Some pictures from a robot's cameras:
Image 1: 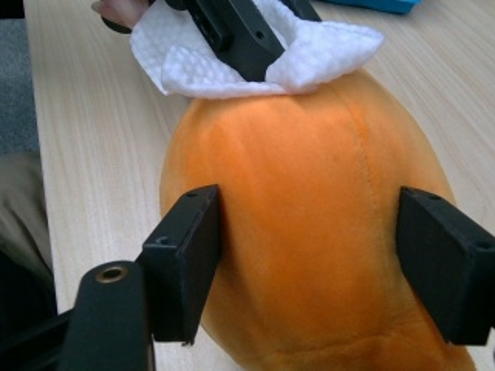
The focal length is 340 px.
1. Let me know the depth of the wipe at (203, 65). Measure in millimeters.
122
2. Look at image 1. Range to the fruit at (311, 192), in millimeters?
86
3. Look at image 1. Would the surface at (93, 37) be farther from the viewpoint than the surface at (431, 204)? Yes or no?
yes
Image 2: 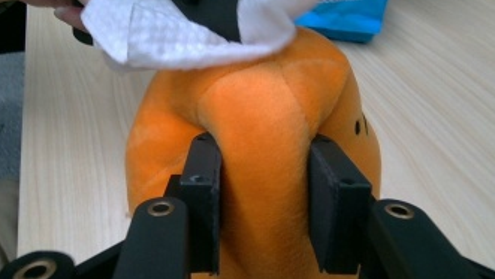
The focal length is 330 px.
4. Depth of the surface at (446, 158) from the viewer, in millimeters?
236
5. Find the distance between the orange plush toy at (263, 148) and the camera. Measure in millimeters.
83
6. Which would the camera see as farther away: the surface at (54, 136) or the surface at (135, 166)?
surface at (54, 136)
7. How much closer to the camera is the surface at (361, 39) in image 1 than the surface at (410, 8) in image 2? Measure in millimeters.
250
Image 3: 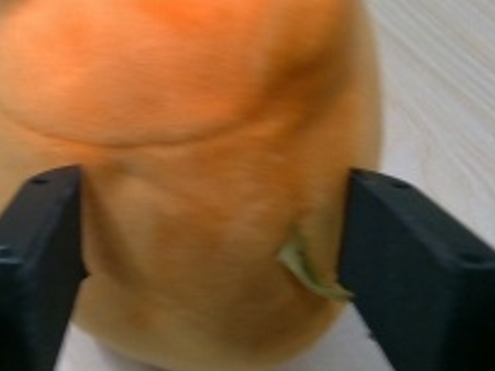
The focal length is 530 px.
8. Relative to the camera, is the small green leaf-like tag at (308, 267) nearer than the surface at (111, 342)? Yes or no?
yes
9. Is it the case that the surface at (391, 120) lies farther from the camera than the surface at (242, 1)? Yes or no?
yes
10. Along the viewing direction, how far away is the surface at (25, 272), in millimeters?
66
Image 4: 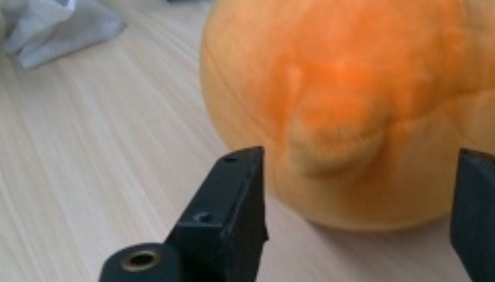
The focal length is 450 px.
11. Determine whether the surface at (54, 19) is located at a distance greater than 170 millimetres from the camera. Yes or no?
yes
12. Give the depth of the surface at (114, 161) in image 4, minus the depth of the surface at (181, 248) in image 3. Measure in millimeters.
149
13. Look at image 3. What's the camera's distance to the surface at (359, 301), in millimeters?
100
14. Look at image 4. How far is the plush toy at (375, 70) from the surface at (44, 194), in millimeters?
216
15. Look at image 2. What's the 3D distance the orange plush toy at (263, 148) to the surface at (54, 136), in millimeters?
231
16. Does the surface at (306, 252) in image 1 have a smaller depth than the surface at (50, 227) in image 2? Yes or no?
yes
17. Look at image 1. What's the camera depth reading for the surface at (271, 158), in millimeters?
89
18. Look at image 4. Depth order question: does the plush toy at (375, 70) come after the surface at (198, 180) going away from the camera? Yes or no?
no
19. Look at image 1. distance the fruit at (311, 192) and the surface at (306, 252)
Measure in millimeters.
16
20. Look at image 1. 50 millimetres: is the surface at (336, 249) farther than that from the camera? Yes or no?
yes
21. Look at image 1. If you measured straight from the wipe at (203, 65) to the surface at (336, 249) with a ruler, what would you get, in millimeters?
80
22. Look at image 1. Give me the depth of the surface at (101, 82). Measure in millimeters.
267
